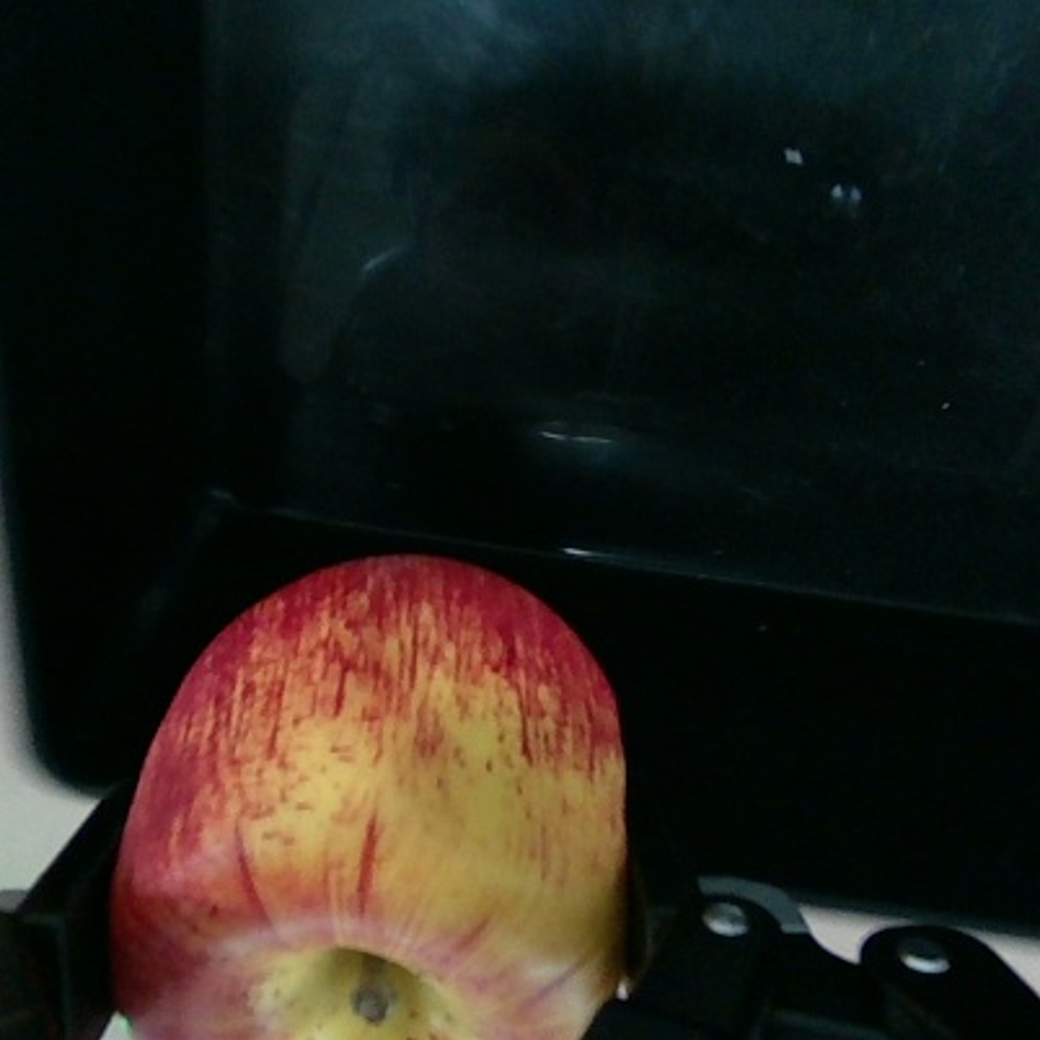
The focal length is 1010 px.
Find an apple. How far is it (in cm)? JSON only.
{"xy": [373, 842], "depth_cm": 11.3}
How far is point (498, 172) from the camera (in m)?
0.24
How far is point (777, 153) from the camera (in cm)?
22.9
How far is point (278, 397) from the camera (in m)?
0.28
